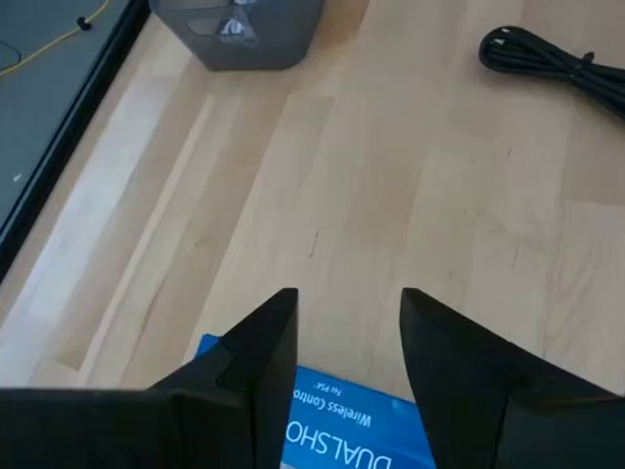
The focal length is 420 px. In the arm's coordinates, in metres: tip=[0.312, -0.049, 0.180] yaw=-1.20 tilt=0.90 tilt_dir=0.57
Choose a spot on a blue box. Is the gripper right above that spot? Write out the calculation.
Blue box: pixel (341, 424)
Where the gripper would land: (387, 393)
Gap right in the picture ≈ -0.025 m
Gap up in the picture ≈ -0.014 m
Picture right, in the arm's axes = (cos(yaw), sin(yaw)) = (cos(-1.20), sin(-1.20)) = (0.362, -0.932)
Picture up, in the arm's axes = (-sin(yaw), cos(yaw)) = (0.932, 0.362)
Move = gap right × picture right + gap up × picture up = -0.025 × (0.362, -0.932) + (-0.014) × (0.932, 0.362) = (-0.022, 0.018) m
Target = tip + move = (0.312, -0.049) + (-0.022, 0.018) = (0.290, -0.031) m
Distance to move = √((-0.022)² + 0.018²) = 0.028 m
Lined up (within 0.02 m)? 0.028 ≥ 0.02, so no
